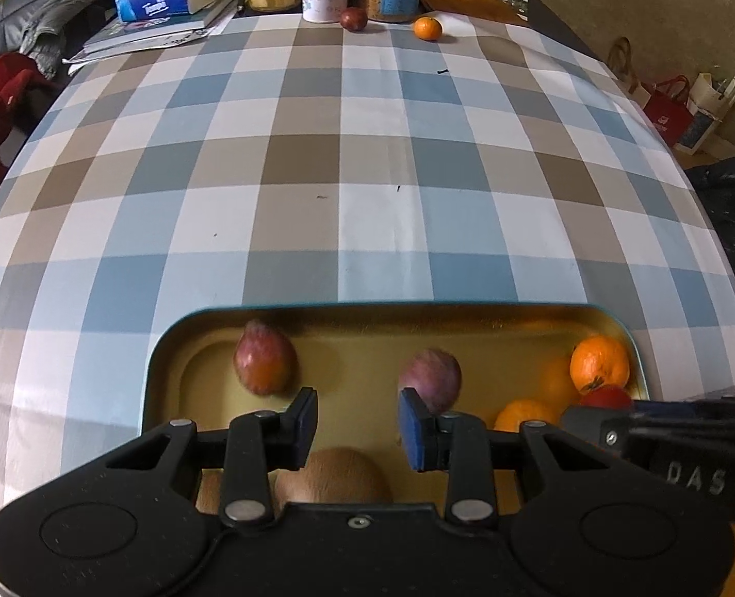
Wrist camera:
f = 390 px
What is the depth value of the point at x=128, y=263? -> 10.0 inches
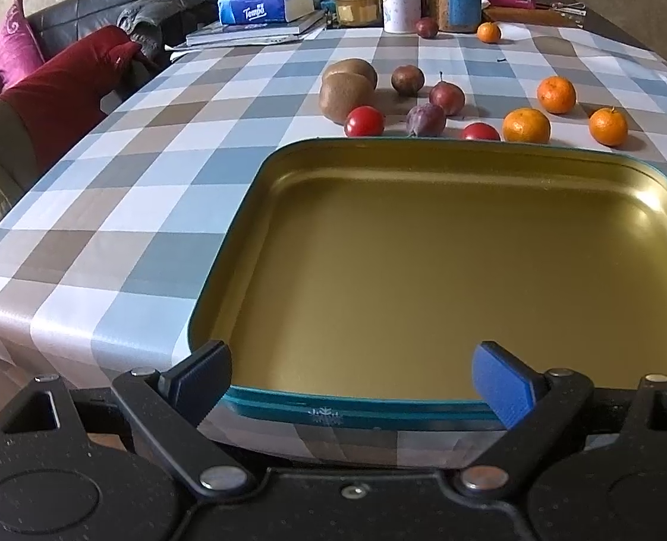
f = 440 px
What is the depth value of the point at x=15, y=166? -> 18.0 inches
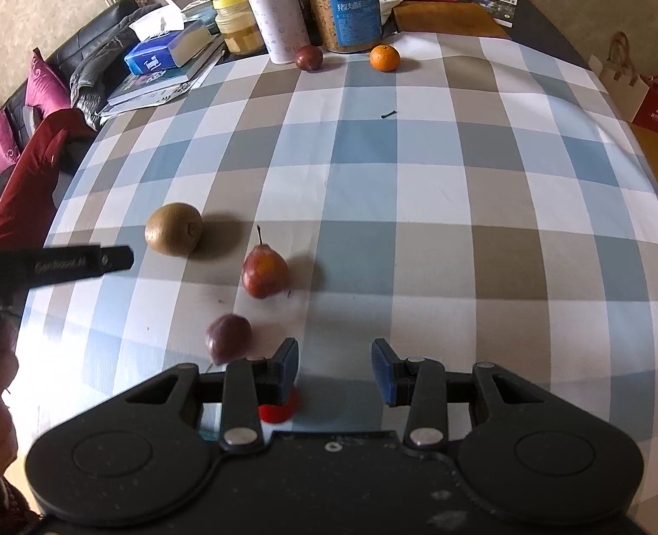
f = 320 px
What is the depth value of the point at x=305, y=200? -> 11.2 inches
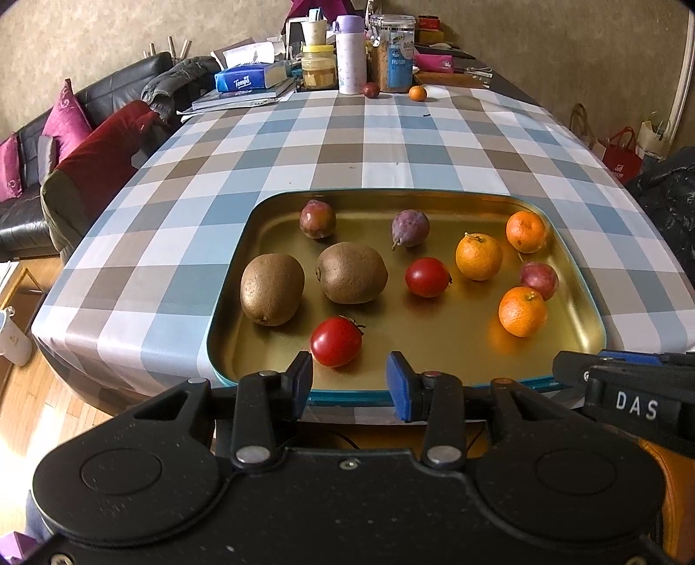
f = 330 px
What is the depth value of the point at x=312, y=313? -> 10.5 inches
